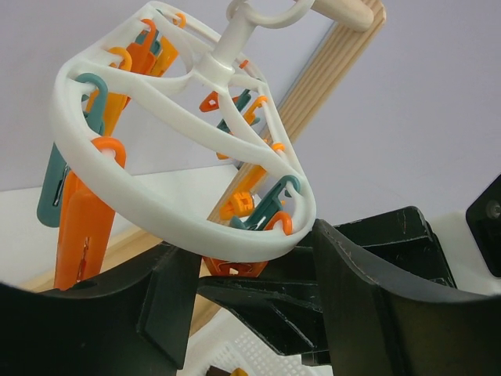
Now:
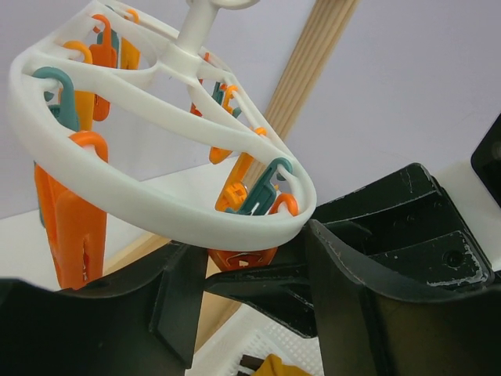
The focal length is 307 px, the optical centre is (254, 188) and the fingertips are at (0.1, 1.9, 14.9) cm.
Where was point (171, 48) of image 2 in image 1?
[207, 58]
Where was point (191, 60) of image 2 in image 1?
[224, 71]
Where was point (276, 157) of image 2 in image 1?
[287, 174]
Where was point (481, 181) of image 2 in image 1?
[473, 235]
